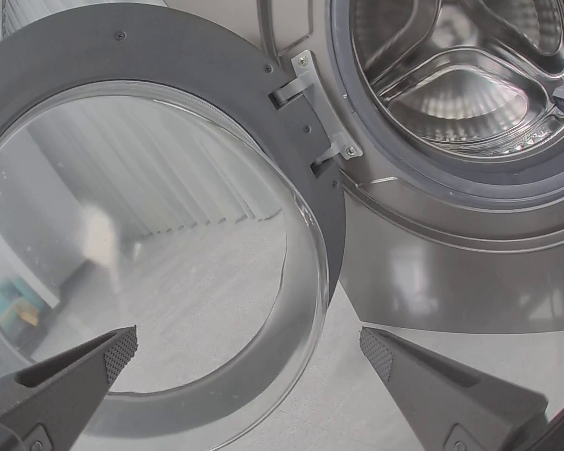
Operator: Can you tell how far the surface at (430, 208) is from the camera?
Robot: 27.4cm
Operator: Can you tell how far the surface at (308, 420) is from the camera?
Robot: 41.5cm
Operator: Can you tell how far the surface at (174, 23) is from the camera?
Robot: 14.8cm
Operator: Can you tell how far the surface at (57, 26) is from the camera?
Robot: 9.6cm
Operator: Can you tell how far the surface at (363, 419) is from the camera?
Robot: 37.3cm
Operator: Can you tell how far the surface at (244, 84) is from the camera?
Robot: 18.9cm
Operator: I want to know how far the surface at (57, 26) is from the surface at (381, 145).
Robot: 31.8cm
